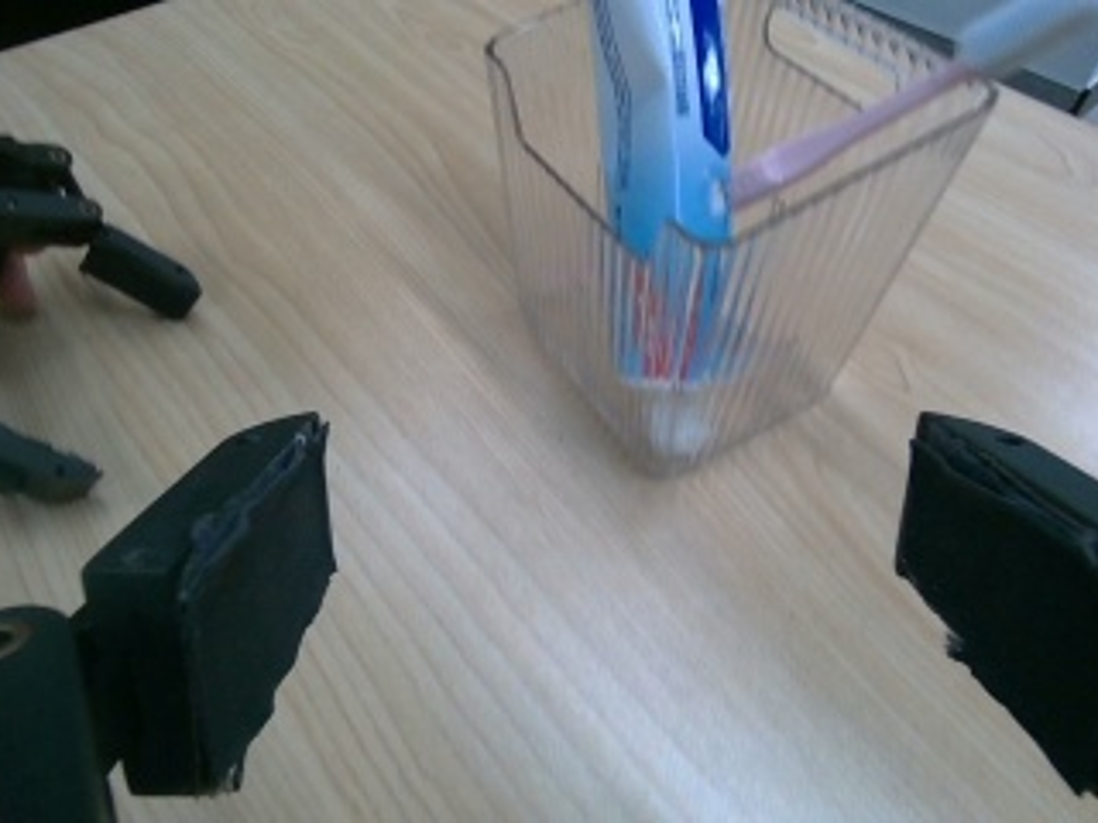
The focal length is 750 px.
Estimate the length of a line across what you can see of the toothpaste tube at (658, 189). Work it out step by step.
True span: about 3.6 cm
Edges: (608, 193), (724, 184)
Span in the image = sqrt((724 - 608)^2 + (193 - 184)^2) = 116 px
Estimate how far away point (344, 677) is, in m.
0.212
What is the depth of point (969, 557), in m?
0.083
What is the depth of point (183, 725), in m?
0.065
